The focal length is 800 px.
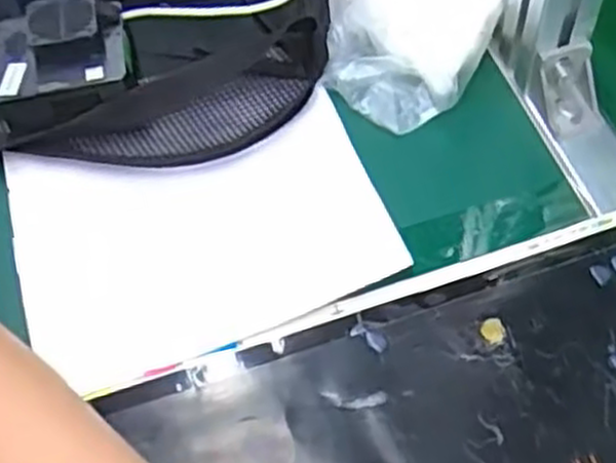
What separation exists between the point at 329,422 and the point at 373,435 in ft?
0.073

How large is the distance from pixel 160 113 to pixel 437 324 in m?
0.216

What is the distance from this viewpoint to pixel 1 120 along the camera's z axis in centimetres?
49.1

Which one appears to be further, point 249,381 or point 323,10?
point 323,10

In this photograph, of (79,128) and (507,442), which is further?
(79,128)

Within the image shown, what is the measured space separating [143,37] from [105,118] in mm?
66

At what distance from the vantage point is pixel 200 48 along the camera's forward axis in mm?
524

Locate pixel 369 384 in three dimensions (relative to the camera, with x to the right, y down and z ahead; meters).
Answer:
(0.031, 0.076, 0.400)

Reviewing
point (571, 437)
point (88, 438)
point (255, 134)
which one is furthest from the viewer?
point (255, 134)

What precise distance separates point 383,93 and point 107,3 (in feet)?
0.593

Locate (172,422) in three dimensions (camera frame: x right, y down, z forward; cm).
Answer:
(-6.4, 9.1, 39.8)

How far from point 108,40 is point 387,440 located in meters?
0.294

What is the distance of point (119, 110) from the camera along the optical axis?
488 millimetres

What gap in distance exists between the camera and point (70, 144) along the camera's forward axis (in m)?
0.495

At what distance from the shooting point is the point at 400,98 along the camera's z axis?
1.619ft

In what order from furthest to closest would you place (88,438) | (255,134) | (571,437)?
(255,134) > (571,437) > (88,438)

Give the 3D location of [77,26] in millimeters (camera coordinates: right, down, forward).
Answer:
(-136, -122, 485)

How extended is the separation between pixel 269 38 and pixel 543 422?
0.914 feet

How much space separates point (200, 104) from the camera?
1.638 feet

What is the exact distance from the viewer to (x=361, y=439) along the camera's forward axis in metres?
0.390

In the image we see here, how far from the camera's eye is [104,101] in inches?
18.96

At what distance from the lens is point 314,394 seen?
400 millimetres
